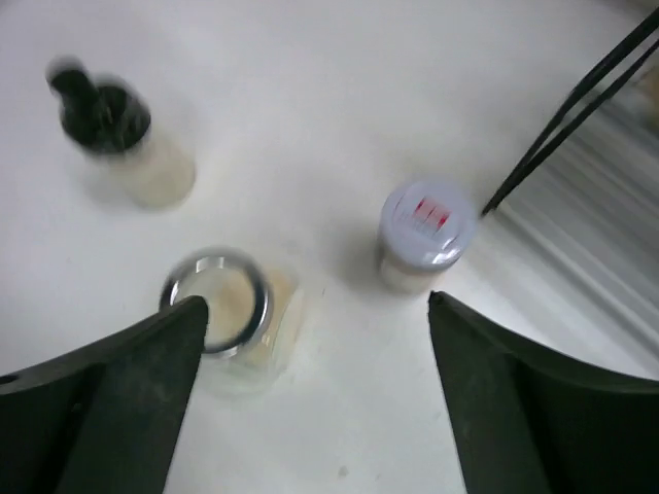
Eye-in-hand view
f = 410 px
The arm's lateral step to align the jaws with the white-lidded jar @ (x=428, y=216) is 6.9 centimeters to the right.
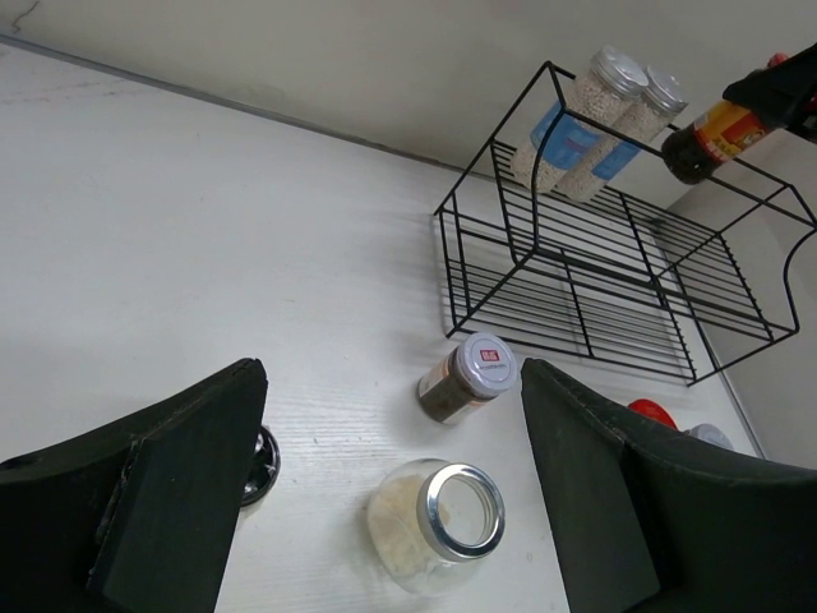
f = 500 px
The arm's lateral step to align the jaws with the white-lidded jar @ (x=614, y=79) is 19.4 centimeters to the right.
